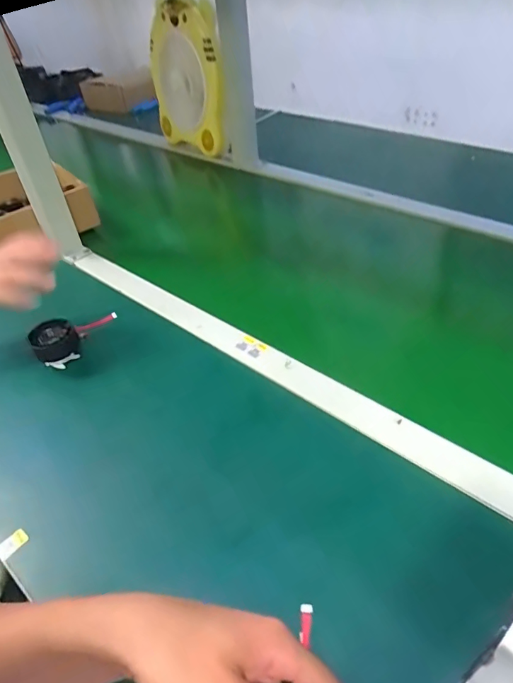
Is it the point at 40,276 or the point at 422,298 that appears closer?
the point at 40,276

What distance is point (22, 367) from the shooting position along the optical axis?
564mm

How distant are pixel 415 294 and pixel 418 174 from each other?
2.478 ft

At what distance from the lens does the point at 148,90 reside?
1131mm

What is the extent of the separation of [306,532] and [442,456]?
0.149 m

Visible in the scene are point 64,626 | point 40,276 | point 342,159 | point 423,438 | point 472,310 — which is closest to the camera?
point 64,626

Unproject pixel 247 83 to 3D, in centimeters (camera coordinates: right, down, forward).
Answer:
(-1.7, -49.8, 92.5)

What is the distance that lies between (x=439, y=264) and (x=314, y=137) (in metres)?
0.934

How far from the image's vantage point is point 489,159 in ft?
3.452

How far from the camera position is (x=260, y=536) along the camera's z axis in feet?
1.359

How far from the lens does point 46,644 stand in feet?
0.861

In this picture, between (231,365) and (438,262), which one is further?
(438,262)

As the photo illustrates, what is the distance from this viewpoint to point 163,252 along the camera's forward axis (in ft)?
3.648

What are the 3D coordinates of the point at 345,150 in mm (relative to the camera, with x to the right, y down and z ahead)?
(212, -453, 1125)

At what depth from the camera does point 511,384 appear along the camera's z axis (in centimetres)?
179.9

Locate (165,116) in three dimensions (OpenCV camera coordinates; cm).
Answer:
(-19.9, -49.5, 105.2)

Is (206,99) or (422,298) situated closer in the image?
(206,99)

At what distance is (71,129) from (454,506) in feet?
4.259

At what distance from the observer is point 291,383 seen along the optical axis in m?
0.526

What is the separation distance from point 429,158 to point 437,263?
30.39 inches

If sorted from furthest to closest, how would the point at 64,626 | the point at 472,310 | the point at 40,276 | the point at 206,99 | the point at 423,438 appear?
the point at 472,310
the point at 206,99
the point at 40,276
the point at 423,438
the point at 64,626

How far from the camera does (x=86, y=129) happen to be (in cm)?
125.0

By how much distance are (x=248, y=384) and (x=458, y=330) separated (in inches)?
59.78
